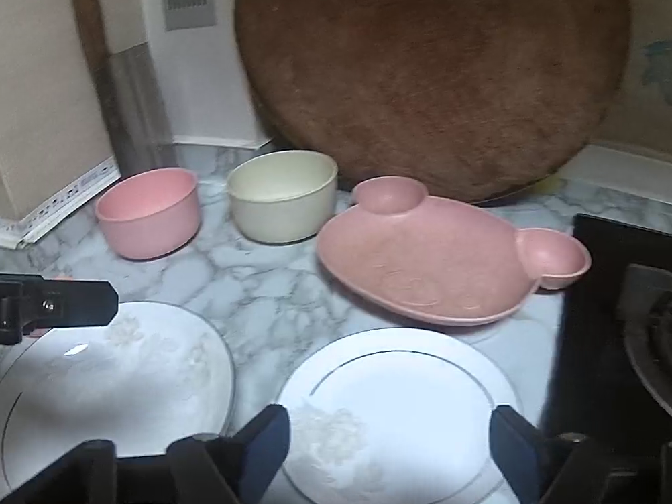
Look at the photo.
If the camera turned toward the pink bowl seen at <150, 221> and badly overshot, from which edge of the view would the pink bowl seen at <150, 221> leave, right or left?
Right
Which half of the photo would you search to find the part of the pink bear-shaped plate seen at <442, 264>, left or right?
Right
